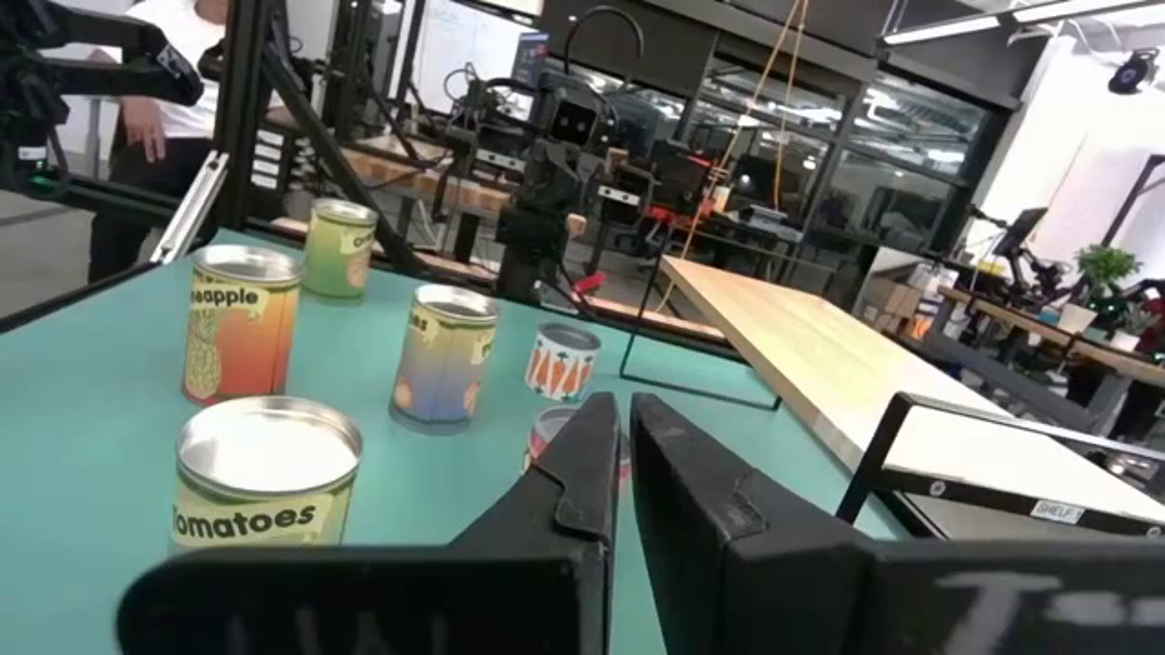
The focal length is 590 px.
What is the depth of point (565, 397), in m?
0.528
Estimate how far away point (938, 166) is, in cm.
393.7
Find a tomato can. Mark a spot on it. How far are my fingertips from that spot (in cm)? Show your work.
Where the fingertips would meet: pixel (638, 422), depth ~ 10.9 cm
Tomato can: pixel (341, 235), depth ~ 56.0 cm
Ahead = object depth - fingertip depth = 56.0 - 10.9 = 45.1 cm
Right of the fingertips ~ -23.8 cm
Down from the fingertips ~ -10.1 cm
Distance = sqrt(ahead**2 + right**2 + down**2) = sqrt(45.1**2 + (-23.8)**2 + (-10.1)**2) = 52.0 cm
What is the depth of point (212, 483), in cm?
19.7
